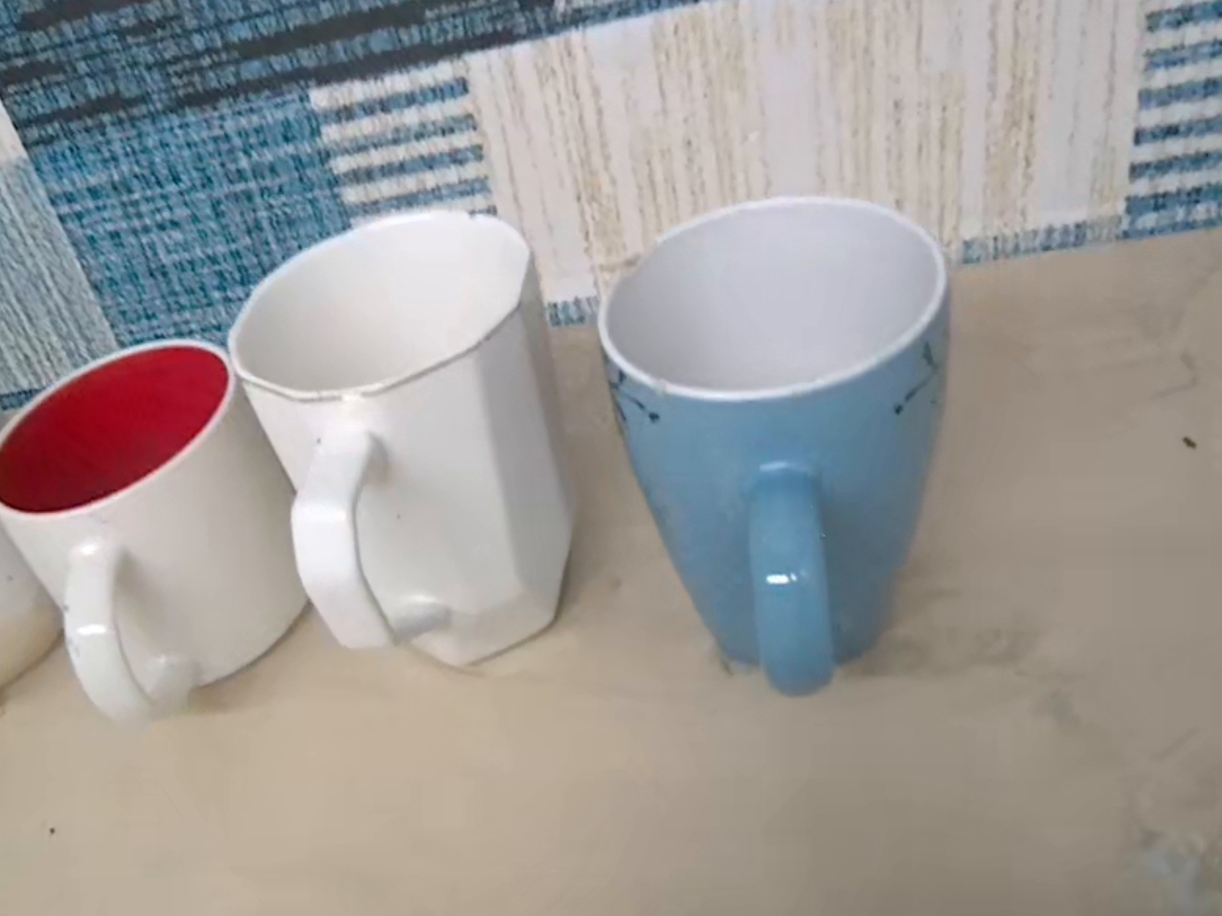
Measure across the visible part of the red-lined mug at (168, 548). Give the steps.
Actual size ≈ 11.1 cm
Edges: (78, 373), (232, 673)
Size in pixels = √((232 - 78)² + (673 - 373)²) = 337 px
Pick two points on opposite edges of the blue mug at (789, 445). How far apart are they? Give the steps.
Actual size ≈ 7.0 cm
Edges: (635, 473), (941, 418)
Size in pixels = √((941 - 635)² + (473 - 418)²) = 311 px
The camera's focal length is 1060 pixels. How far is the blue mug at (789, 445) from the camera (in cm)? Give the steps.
Depth = focal length × actual size / size in pixels = 1060 × 7.0 / 311 = 23.9 cm
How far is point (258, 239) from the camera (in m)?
0.50
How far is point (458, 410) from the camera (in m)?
0.26
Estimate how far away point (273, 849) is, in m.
0.30
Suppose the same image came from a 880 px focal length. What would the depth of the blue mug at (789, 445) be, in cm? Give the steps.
Depth = focal length × actual size / size in pixels = 880 × 7.0 / 311 = 19.8 cm
